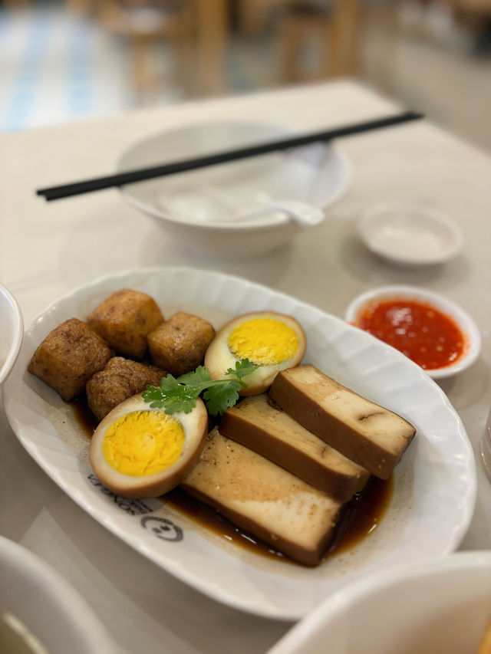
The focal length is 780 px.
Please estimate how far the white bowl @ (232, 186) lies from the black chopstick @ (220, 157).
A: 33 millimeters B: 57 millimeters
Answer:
B: 57 millimeters
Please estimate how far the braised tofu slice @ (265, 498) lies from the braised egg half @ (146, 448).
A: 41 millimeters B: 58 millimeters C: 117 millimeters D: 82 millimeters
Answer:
B: 58 millimeters
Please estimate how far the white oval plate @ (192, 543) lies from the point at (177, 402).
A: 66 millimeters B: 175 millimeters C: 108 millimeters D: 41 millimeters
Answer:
A: 66 millimeters
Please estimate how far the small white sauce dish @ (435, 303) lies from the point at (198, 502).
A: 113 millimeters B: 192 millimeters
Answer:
B: 192 millimeters
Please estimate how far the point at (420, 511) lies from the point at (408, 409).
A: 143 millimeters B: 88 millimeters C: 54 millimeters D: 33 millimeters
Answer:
C: 54 millimeters
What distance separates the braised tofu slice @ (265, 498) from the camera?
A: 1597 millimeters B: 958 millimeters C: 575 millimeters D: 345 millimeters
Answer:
D: 345 millimeters
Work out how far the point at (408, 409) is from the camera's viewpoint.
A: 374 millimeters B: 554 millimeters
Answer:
A: 374 millimeters
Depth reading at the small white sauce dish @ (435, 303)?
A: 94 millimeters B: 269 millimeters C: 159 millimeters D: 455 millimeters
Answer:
D: 455 millimeters
